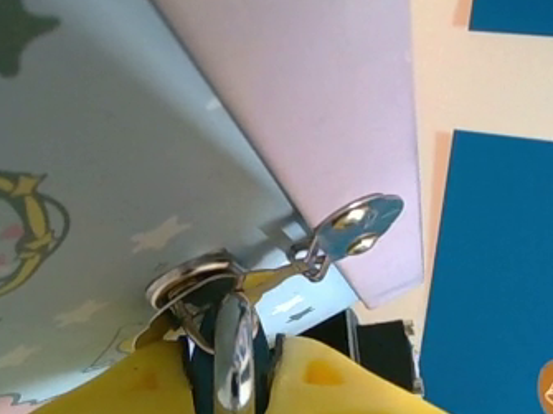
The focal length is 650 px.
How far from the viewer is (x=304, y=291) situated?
0.110m

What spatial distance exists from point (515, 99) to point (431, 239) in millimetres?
167

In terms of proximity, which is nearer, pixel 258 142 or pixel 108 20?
pixel 108 20

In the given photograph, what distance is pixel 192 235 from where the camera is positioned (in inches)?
2.94

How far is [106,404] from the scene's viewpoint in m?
0.076

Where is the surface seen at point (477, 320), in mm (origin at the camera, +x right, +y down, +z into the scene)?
(188, 105, 640)

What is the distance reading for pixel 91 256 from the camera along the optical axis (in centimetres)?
6.9

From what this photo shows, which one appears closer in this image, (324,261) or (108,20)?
(108,20)

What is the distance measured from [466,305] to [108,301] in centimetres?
60.3

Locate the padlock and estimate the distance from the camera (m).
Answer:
(228,322), 0.076 m

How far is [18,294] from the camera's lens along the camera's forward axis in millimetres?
69

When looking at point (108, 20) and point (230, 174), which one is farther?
point (230, 174)

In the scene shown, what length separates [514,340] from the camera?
2.067ft

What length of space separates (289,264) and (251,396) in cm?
2.6

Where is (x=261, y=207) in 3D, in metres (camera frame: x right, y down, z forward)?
(-0.002, 0.000, 0.076)

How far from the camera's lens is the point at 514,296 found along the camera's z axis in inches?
25.05

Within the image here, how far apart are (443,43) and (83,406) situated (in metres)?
0.680

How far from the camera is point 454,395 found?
633 mm
